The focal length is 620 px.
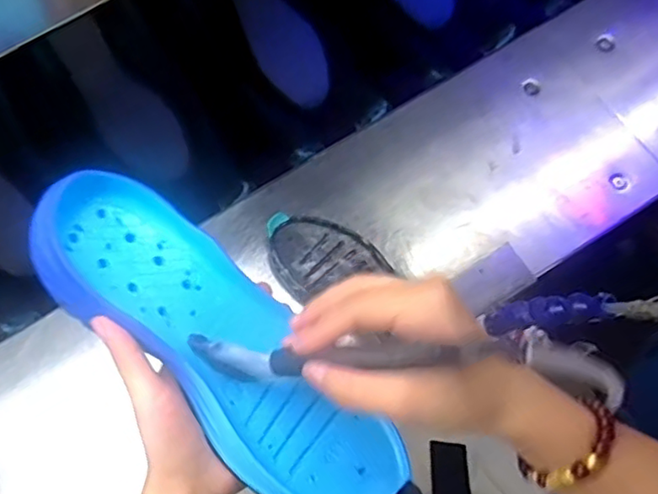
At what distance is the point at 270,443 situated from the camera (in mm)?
344

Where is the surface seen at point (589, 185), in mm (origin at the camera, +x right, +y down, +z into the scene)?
(276, -62, 722)

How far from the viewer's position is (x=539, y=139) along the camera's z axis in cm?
73.8

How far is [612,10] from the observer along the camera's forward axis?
33.72 inches

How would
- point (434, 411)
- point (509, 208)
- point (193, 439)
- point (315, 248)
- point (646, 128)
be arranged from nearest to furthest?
point (434, 411) → point (193, 439) → point (315, 248) → point (509, 208) → point (646, 128)

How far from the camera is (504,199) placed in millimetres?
698

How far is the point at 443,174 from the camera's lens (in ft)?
2.282

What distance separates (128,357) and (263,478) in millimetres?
101

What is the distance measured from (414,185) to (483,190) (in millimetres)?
80

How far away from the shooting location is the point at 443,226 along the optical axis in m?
0.658

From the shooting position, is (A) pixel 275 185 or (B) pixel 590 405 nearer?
(B) pixel 590 405

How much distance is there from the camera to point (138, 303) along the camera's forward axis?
34.3 cm

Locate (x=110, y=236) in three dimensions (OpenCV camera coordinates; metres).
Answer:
(-0.129, -0.006, 0.354)

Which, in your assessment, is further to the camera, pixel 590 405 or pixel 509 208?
pixel 509 208

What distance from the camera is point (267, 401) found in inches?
14.09

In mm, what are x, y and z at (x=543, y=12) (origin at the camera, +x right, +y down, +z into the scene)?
(268, -294, 880)

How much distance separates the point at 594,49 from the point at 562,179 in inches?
7.58

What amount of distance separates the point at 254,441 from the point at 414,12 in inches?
25.34

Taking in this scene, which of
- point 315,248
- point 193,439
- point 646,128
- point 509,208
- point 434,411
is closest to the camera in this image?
point 434,411

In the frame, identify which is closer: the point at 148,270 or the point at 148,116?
the point at 148,270

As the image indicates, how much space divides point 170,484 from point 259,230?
358mm

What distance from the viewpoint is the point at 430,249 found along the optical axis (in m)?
0.649

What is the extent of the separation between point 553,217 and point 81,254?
524mm
